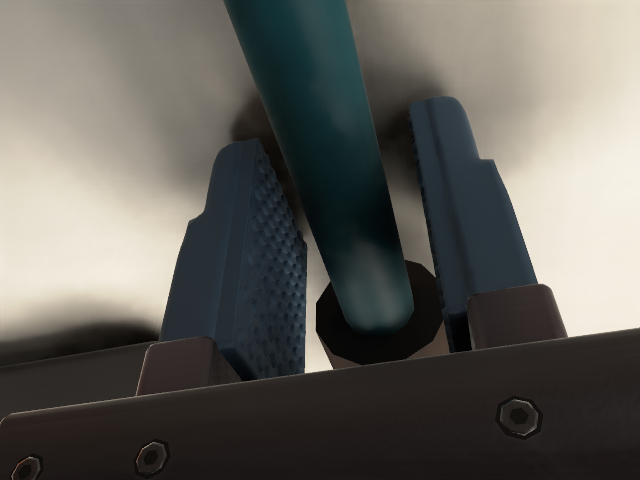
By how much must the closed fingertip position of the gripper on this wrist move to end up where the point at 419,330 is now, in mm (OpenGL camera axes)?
(16, -35, -2)

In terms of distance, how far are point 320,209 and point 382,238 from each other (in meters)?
0.016

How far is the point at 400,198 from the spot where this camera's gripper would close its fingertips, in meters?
0.014

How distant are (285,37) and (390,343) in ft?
0.255

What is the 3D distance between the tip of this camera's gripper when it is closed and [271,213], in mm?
22

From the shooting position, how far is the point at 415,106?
0.112 metres

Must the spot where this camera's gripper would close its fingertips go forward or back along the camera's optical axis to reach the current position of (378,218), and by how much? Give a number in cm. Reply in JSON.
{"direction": "back", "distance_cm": 2.1}

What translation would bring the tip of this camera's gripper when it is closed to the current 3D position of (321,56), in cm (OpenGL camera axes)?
(-0.7, 1.5, 4.6)

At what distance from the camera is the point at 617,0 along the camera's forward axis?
0.101 m

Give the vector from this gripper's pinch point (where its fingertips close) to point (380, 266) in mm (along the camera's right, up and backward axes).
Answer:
(5, -19, 12)

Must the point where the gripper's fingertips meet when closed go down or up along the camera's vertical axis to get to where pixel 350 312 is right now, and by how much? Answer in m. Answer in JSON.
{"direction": "down", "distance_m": 0.030}

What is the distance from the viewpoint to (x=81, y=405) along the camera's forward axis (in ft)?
0.251

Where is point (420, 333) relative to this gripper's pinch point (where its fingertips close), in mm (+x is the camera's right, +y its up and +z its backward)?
(16, -35, -2)

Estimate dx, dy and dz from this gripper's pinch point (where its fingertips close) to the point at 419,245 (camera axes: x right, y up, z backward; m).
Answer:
(0.019, -0.015, -0.020)

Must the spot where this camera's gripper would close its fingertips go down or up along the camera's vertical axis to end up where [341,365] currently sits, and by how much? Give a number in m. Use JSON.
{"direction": "down", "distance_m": 0.044}

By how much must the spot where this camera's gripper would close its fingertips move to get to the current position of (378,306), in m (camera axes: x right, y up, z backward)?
(0.006, -0.028, 0.004)

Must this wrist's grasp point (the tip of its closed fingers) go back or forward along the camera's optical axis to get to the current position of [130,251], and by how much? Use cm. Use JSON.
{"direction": "forward", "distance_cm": 2.2}

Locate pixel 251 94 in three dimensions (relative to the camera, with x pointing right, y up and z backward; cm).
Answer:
(-1.4, 3.0, -11.6)

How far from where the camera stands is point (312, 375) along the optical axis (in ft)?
0.229
